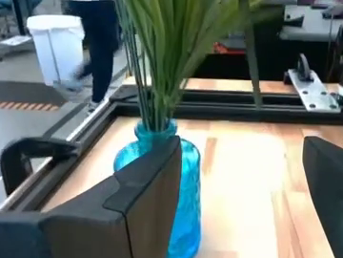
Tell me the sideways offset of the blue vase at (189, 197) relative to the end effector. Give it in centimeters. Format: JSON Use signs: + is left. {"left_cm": 2.9}
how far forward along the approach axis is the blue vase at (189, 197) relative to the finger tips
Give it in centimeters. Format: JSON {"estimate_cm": 8.3}
